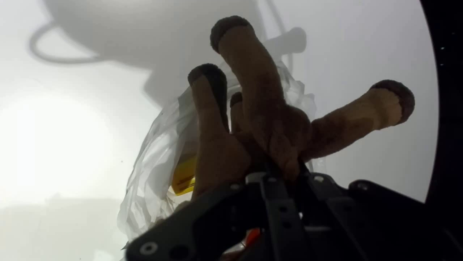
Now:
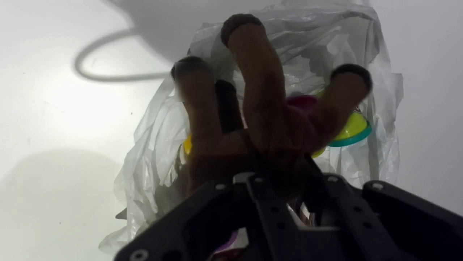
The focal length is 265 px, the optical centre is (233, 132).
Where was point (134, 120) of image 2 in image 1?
[124, 166]
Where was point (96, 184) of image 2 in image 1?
[103, 222]
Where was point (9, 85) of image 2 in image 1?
[23, 162]
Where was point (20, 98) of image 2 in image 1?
[33, 170]
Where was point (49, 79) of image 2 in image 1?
[53, 151]
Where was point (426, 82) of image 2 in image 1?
[336, 89]
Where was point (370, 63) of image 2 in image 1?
[287, 92]
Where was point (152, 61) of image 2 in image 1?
[130, 120]
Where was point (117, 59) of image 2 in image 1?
[103, 125]
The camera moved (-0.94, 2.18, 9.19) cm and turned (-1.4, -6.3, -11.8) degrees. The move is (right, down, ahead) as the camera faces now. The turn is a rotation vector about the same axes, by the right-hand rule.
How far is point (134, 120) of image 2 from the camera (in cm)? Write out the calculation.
Same point in image 1: (124, 166)
Lens distortion: small
Corrected for the turn = (124, 166) rotated by (1.4, 6.3, 11.8) degrees = (153, 139)
Disparity in x = 153 - 134 = 19 px
Pixels from centre = 153 - 233 = -80 px
Depth = (focal length * move right - pixels from centre * move ahead) / disparity = (265 * (-0.94) - (-80) * 9.19) / 19 = (-249.1 - (-735.2)) / 19 = 486.1 / 19 = 25.6 cm
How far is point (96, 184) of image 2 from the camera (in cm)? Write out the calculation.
Same point in image 1: (103, 222)
Lens distortion: small
Corrected for the turn = (103, 222) rotated by (1.4, 6.3, 11.8) degrees = (124, 187)
Disparity in x = 124 - 96 = 28 px
Pixels from centre = 124 - 233 = -109 px
Depth = (focal length * move right - pixels from centre * move ahead) / disparity = (265 * (-0.94) - (-109) * 9.19) / 28 = (-249.1 - (-1001.71)) / 28 = 752.61 / 28 = 26.9 cm
